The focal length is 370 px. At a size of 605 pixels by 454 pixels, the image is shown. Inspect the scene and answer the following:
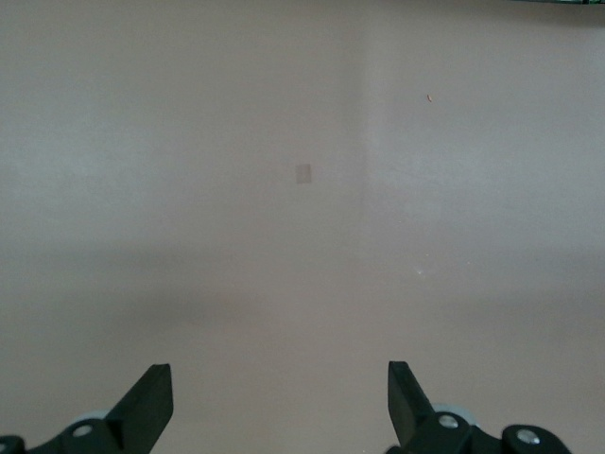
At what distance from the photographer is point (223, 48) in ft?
1.817

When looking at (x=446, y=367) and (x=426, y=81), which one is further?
(x=446, y=367)

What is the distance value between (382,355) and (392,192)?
268mm

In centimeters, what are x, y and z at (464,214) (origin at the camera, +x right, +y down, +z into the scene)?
(25.7, -2.7, 58.9)

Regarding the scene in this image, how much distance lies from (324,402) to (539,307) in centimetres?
39.1

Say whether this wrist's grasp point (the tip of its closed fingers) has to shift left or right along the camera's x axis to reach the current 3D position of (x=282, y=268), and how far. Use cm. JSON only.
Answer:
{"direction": "left", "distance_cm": 2.7}

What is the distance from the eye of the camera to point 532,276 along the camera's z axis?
0.602 meters

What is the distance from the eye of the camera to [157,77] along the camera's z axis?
0.554 m

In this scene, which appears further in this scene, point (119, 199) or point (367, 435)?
point (367, 435)

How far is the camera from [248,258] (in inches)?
22.94

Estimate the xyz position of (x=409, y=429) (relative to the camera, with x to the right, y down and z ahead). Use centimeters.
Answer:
(3.4, 6.6, 12.0)

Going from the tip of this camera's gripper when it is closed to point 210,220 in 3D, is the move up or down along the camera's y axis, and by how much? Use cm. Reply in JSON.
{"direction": "up", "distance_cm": 7.8}

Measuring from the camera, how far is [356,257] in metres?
0.589

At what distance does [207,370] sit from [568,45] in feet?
2.540

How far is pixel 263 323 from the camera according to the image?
593 millimetres

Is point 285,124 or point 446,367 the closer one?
point 285,124

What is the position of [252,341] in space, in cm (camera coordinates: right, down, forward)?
(-8.5, 18.0, 59.5)

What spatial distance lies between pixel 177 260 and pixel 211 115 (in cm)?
23.2

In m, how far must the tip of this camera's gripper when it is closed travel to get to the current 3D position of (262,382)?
0.480

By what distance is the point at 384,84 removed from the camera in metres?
0.567

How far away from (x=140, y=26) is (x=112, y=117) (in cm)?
14.2

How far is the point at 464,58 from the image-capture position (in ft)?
1.864

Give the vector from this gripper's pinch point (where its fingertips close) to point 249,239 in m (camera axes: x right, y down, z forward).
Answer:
(-0.079, -0.049, 0.416)

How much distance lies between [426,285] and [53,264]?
1.955ft

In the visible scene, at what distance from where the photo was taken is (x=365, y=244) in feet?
1.929
